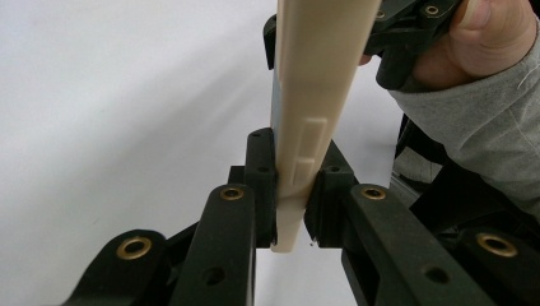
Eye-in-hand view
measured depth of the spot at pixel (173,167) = 21.8 centimetres
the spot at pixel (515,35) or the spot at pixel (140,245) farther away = the spot at pixel (515,35)
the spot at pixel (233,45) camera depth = 33.5 centimetres
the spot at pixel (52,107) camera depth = 20.3 centimetres
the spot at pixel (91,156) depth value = 19.5 centimetres
